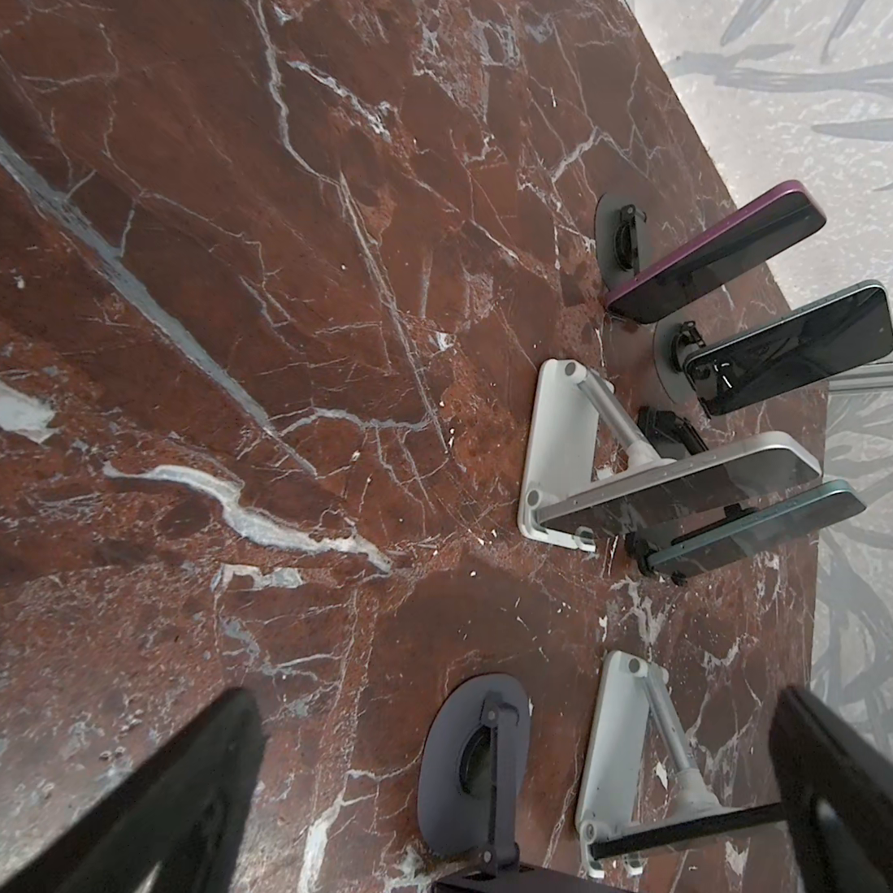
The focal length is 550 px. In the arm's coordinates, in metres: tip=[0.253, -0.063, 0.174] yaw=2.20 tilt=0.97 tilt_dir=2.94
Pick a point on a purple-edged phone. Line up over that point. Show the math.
Purple-edged phone: at (782, 218)
Going straight down, the gripper lands at: (184, 594)
Offset right in the image ≈ 0.287 m
Offset up in the image ≈ 0.194 m
Image right, in the arm's axes = (cos(yaw), sin(yaw)) = (cos(2.20), sin(2.20)) = (-0.589, 0.808)
Image up, in the arm's axes = (-sin(yaw), cos(yaw)) = (-0.808, -0.589)
Move = offset right * image right + offset up * image up = 0.287 * (-0.589, 0.808) + 0.194 * (-0.808, -0.589) = (-0.326, 0.118) m
Target = tip + move = (0.253, -0.063) + (-0.326, 0.118) = (-0.073, 0.055) m
Length of the move = sqrt((-0.326)^2 + 0.118^2) = 0.347 m
Lined up before the move (within 0.02 m)? 0.347 >= 0.02, so no
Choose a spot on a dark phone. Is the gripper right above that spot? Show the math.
Dark phone: at (830, 336)
Going straight down, the gripper lands at: (184, 594)
Offset right in the image ≈ 0.388 m
Offset up in the image ≈ 0.139 m
Image right, in the arm's axes = (cos(yaw), sin(yaw)) = (cos(2.20), sin(2.20)) = (-0.589, 0.808)
Image up, in the arm's axes = (-sin(yaw), cos(yaw)) = (-0.808, -0.589)
Move = offset right * image right + offset up * image up = 0.388 * (-0.589, 0.808) + 0.139 * (-0.808, -0.589) = (-0.341, 0.232) m
Target = tip + move = (0.253, -0.063) + (-0.341, 0.232) = (-0.088, 0.169) m
Length of the move = sqrt((-0.341)^2 + 0.232^2) = 0.412 m
Lined up (within 0.02 m)? 0.412 >= 0.02, so no
